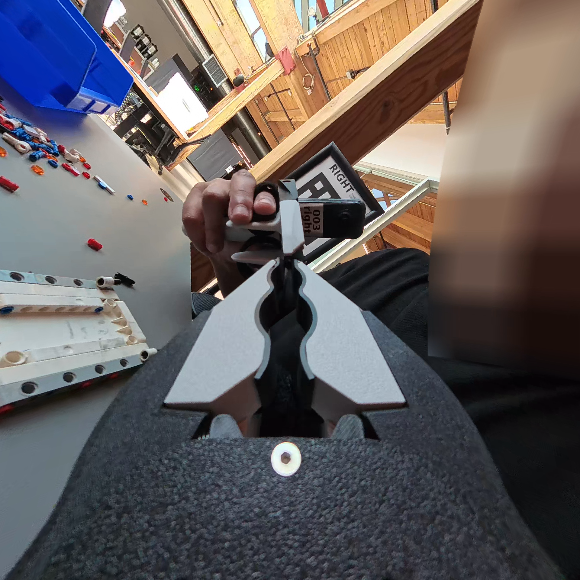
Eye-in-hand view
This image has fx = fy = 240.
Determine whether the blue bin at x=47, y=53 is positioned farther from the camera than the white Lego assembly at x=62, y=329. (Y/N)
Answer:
Y.
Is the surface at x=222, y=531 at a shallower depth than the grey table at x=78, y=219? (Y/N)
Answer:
Y.
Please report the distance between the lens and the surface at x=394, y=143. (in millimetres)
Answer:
It's about 3176 millimetres away.
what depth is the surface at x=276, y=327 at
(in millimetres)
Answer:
The camera is 371 millimetres from the surface at x=276, y=327.
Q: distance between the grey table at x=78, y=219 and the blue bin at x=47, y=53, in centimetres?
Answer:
My estimate is 20.9 centimetres.
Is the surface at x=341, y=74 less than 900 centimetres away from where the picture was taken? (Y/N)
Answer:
Y.
